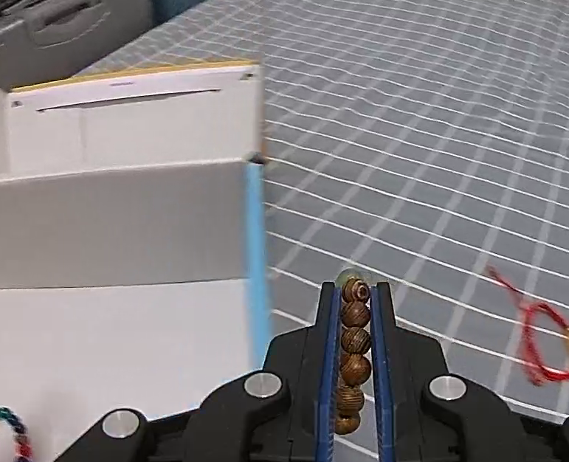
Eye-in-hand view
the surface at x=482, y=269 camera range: 37.6 centimetres
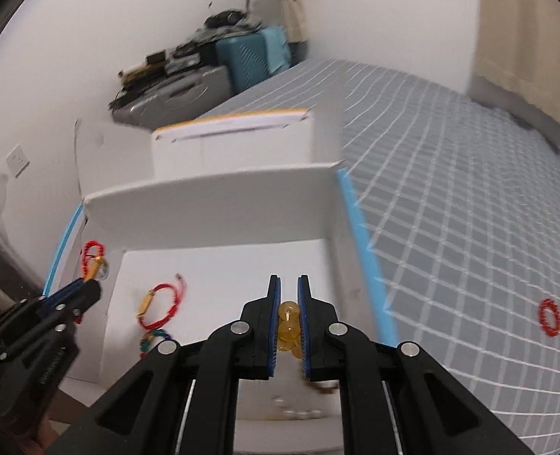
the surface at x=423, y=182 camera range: 39.4 centimetres
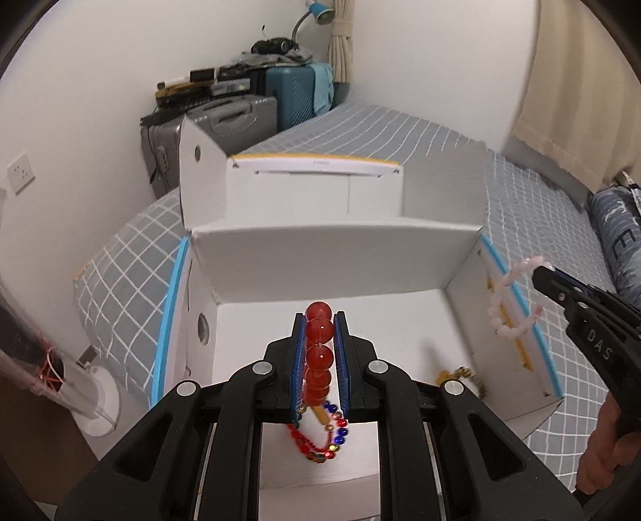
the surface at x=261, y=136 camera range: 76.9 centimetres
